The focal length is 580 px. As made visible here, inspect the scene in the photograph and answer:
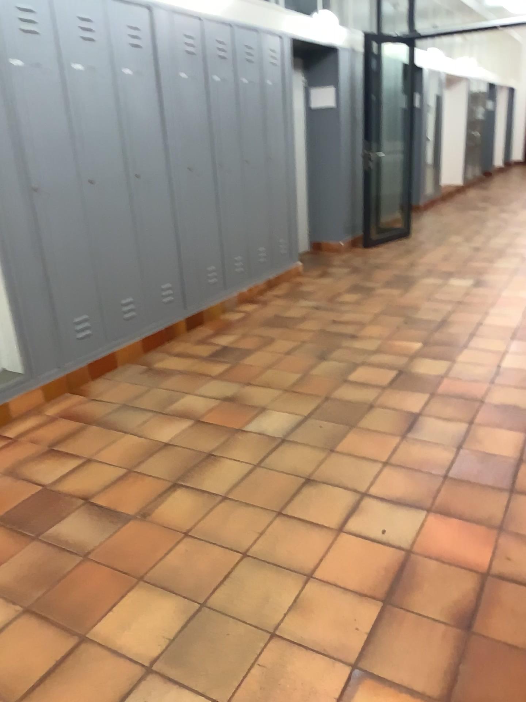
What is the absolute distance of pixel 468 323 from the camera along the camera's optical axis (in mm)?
4238

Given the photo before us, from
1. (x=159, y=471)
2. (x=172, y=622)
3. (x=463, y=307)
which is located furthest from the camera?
(x=463, y=307)

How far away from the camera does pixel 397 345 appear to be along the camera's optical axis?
3.89m

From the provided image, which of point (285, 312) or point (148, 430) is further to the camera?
point (285, 312)

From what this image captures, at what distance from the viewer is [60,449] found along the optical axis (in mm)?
2773

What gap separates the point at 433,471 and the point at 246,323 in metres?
2.33

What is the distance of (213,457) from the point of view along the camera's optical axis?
263 centimetres

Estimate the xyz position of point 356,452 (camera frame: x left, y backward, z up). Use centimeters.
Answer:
(-42, -261, -49)

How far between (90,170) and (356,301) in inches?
96.1

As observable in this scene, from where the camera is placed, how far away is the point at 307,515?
2188 mm

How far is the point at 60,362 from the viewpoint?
3473mm

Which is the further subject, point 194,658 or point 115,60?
point 115,60

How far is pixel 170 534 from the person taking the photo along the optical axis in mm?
2115

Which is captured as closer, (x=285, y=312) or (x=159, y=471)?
(x=159, y=471)

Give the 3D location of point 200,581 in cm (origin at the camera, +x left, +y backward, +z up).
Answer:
(20, -188, -77)

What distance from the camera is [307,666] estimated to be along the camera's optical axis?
60.8 inches

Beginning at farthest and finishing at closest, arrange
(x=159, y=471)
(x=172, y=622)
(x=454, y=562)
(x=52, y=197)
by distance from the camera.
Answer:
(x=52, y=197) > (x=159, y=471) > (x=454, y=562) > (x=172, y=622)

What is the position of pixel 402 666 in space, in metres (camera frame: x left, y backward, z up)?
(-0.37, -1.53, -0.85)

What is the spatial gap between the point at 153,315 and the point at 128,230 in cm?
63

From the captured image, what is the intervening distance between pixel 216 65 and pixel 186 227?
48.9 inches

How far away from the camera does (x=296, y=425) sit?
2.88 metres

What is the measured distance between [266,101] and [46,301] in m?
2.75

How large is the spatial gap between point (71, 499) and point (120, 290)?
5.66 ft
